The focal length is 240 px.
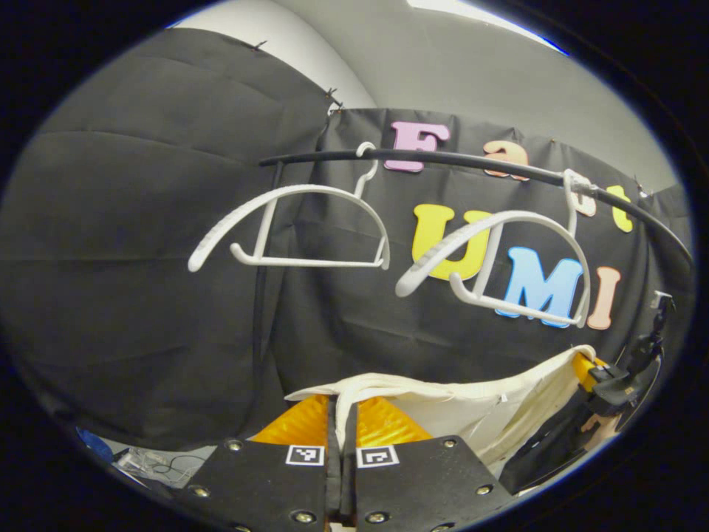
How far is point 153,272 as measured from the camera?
1.664ft

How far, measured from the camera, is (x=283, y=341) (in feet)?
3.392

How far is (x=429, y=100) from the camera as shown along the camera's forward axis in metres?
2.162

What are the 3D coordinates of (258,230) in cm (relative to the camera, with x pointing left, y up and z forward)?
(38.2, 16.4, 87.3)

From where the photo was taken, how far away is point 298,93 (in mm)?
893

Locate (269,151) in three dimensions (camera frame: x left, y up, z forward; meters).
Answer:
(0.350, 0.551, 0.835)

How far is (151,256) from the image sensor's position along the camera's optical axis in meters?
0.493

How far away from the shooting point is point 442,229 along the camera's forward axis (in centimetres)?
91.5

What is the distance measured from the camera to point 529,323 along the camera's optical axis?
0.707m

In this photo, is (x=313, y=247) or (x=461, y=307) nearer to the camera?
(x=461, y=307)

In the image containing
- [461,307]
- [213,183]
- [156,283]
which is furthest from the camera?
[461,307]

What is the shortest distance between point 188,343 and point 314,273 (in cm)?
61.8

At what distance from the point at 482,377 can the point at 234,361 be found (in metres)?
1.008

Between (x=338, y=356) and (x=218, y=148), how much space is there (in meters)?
1.050

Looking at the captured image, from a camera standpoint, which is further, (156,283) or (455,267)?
(455,267)

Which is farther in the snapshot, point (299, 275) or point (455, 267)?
point (299, 275)

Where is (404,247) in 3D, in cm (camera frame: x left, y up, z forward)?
(-20.6, 8.5, 95.3)

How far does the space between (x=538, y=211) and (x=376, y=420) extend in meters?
1.105

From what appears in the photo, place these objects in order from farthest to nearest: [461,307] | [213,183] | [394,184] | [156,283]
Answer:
[394,184], [461,307], [213,183], [156,283]

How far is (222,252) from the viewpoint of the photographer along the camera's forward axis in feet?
2.443

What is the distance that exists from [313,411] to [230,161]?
34.96 inches

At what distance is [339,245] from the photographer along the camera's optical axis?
1.001m

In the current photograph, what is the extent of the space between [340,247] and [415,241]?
315mm
